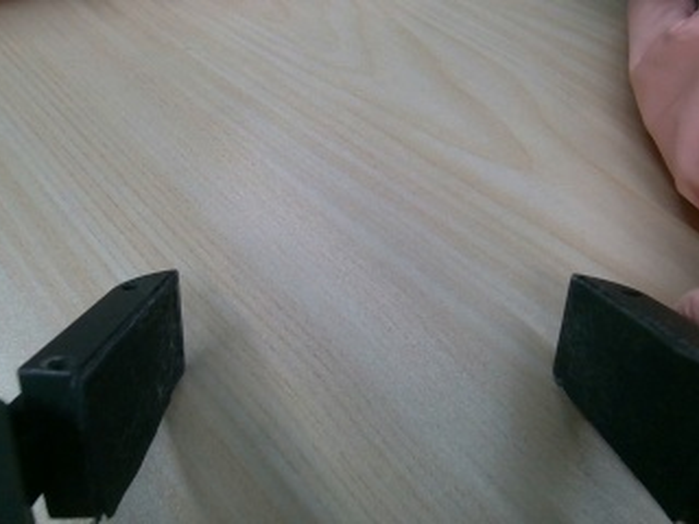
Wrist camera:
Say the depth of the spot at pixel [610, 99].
about 14.7cm
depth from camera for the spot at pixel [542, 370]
about 10.5cm
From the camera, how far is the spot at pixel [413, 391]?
about 10.1cm
